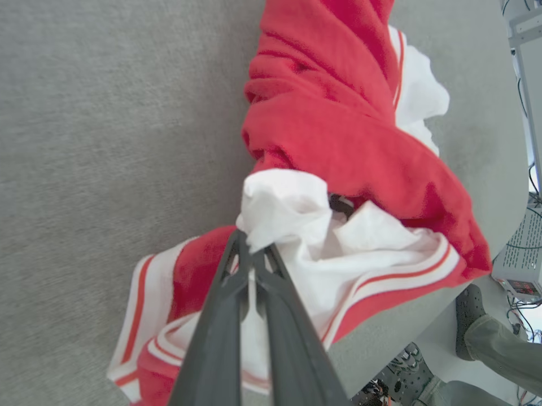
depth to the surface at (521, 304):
50.3 inches
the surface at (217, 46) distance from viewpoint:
6.1 inches
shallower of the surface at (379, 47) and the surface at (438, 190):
the surface at (438, 190)
